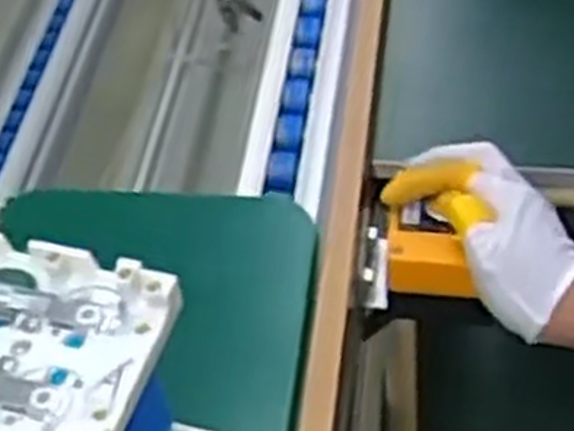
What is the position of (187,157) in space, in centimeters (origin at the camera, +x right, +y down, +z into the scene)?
(-17.2, -10.2, 190.3)

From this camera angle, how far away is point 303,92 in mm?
849

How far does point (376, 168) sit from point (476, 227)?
162 mm

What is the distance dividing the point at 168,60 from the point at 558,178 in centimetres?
104.9

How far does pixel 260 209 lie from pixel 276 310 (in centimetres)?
7.9

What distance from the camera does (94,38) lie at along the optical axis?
193.3cm

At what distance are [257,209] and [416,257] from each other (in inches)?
4.30

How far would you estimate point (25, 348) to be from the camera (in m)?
0.469

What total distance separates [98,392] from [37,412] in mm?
25

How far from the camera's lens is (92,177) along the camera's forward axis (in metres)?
1.986

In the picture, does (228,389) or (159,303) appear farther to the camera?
(228,389)

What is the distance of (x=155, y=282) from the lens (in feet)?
1.554

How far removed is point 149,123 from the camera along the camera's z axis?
186.7cm

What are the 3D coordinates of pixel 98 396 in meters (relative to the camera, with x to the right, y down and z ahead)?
(-0.076, 0.073, 0.451)

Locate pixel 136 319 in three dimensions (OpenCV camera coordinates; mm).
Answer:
(-65, 44, 476)

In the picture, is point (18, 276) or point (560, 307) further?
point (560, 307)

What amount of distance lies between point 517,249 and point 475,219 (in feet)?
0.101

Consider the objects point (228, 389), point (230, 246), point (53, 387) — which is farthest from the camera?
point (230, 246)

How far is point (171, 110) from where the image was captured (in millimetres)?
1827

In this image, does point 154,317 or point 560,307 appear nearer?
point 154,317

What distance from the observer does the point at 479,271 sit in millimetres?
659

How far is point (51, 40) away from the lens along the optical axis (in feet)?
5.312

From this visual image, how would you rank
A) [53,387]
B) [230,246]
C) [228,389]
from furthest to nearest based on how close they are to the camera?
[230,246], [228,389], [53,387]
